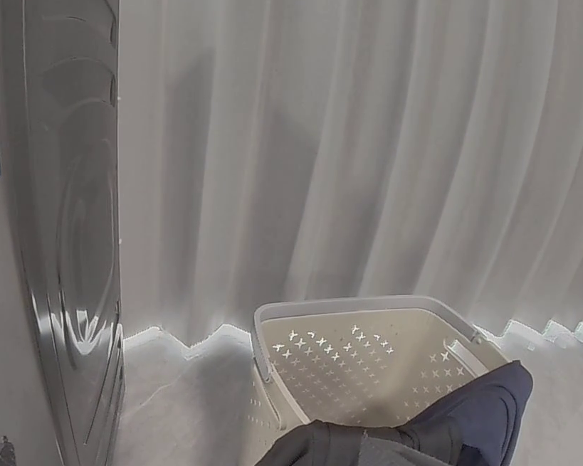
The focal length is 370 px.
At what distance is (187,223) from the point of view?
0.79m

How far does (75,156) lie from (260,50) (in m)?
0.56

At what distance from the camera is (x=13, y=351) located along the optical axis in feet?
0.71

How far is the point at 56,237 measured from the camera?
0.826 feet

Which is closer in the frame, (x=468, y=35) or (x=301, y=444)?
(x=301, y=444)

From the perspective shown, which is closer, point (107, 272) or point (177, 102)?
point (107, 272)

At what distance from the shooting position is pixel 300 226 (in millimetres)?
851

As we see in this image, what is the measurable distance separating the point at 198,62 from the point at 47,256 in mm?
555

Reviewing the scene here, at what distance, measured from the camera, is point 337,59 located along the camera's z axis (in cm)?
70.9

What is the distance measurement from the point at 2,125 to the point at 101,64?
0.26 meters

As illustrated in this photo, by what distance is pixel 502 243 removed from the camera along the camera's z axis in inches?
40.31

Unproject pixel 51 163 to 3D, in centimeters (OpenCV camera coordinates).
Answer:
(-17.7, -5.7, 23.7)

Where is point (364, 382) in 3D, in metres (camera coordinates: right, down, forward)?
(0.154, 0.290, 0.715)

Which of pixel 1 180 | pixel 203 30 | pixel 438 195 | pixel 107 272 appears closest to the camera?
pixel 1 180

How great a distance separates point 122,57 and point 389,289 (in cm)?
88.3

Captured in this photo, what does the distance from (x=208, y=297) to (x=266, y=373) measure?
0.49 metres

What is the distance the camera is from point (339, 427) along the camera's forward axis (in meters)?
0.36

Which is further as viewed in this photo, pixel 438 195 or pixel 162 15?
pixel 438 195

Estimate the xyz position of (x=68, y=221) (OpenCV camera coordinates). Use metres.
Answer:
(-0.196, -0.013, 0.288)

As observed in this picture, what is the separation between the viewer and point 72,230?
298mm

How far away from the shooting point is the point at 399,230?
100.1cm

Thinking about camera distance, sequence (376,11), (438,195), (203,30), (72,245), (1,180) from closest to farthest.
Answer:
1. (1,180)
2. (72,245)
3. (203,30)
4. (376,11)
5. (438,195)

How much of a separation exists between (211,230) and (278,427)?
0.49 m
